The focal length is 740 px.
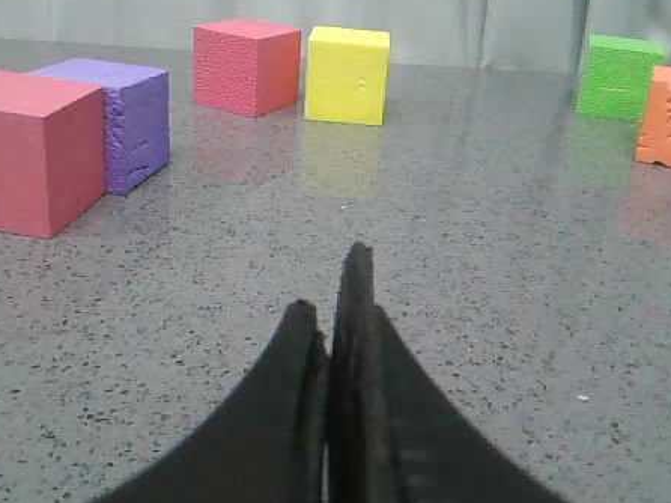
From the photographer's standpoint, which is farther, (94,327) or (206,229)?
(206,229)

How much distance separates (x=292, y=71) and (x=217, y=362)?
1.168 feet

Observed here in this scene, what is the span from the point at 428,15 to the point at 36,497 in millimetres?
648

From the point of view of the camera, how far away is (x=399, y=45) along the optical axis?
76.6 centimetres

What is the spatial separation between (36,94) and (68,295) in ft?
0.356

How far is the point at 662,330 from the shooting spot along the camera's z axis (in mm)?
320

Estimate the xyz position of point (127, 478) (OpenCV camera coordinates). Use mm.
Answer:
(-60, 65, 221)

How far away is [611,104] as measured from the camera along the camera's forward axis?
0.622 m

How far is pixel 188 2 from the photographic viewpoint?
733 mm

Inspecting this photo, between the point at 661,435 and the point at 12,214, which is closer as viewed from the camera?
the point at 661,435

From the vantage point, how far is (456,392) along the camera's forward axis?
0.885 feet

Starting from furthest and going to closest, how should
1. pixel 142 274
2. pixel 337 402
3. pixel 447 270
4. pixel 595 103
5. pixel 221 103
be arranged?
pixel 595 103 → pixel 221 103 → pixel 447 270 → pixel 142 274 → pixel 337 402

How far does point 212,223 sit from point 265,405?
305 mm

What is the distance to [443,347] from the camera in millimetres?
295

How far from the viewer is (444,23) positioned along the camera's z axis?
75.7 centimetres

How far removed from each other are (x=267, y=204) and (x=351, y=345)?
310 mm

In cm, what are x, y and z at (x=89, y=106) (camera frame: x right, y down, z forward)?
(-12.3, -7.3, 36.7)

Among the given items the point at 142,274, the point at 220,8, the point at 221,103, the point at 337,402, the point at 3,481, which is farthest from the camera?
the point at 220,8

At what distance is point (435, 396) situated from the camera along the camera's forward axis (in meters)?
0.086

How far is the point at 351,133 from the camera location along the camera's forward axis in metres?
0.538

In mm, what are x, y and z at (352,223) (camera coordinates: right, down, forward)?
(9, -15, 394)

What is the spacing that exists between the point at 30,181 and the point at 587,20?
0.624 metres
